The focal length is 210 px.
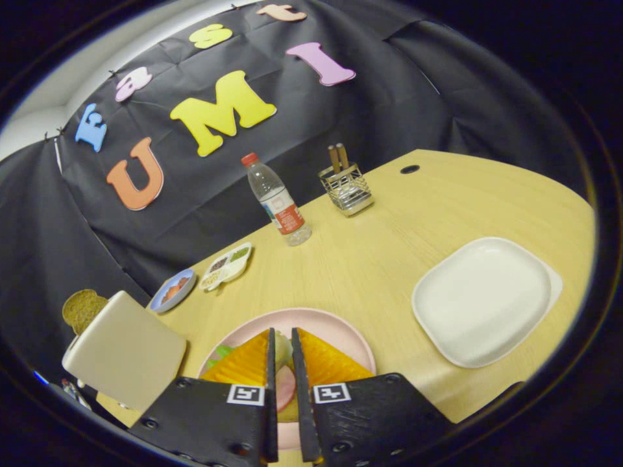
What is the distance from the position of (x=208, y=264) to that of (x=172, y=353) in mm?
460

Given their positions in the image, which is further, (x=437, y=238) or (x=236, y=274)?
(x=236, y=274)

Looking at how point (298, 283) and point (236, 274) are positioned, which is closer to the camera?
point (298, 283)

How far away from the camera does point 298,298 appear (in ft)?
0.968

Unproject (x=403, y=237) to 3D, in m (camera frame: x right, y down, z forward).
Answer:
(0.142, 0.006, 0.298)

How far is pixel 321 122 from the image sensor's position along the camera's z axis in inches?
27.07

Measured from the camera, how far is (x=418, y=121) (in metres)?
0.690

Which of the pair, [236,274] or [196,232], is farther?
[196,232]

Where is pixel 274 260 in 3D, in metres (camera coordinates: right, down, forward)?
(-0.081, 0.067, 0.448)

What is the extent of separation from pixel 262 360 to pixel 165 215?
2.900ft

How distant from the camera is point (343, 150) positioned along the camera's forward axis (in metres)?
0.339

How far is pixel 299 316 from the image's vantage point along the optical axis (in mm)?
223

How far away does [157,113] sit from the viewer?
1.813 ft

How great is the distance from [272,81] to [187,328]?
0.964 metres

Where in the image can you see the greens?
(222,353)

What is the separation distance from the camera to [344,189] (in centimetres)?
42.4

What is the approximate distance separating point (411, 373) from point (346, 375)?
9.7 centimetres

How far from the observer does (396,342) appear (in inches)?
6.33
